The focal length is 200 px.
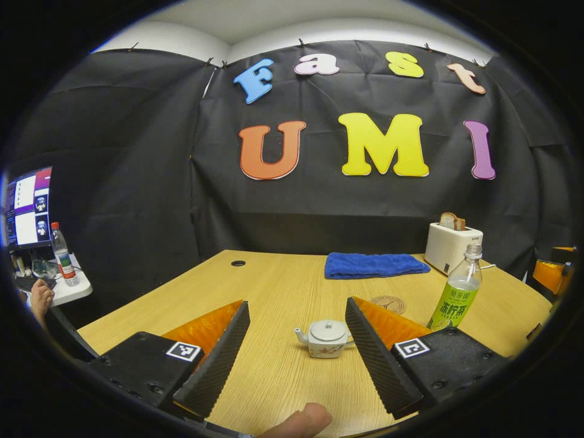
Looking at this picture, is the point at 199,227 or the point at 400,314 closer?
the point at 400,314

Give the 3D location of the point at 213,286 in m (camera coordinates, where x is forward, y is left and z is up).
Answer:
(0.463, 0.210, -0.205)

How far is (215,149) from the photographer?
0.82 m

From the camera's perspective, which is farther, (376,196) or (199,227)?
(199,227)

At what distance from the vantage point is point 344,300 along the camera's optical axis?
0.40 m

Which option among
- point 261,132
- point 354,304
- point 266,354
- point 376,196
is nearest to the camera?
point 354,304

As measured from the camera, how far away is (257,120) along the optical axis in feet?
2.61

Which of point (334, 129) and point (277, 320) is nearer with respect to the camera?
point (277, 320)

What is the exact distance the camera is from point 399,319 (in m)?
0.09

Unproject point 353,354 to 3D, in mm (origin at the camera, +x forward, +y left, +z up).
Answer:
(220, -94, -238)

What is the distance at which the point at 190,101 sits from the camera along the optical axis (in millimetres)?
791

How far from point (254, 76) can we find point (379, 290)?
1.25 metres

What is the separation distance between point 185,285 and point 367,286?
490 mm

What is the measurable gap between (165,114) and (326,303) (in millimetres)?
1111

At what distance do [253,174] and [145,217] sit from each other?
51.4cm

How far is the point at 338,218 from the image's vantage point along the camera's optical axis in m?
0.69

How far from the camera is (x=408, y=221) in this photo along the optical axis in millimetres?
610

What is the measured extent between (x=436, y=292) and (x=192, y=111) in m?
1.35

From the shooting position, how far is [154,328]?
24.7 cm

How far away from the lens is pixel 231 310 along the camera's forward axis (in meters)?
0.12

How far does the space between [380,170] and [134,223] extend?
989 mm

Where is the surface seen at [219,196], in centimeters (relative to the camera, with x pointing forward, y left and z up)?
(83.0, 32.8, 11.8)

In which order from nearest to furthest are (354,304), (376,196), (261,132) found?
(354,304) → (376,196) → (261,132)
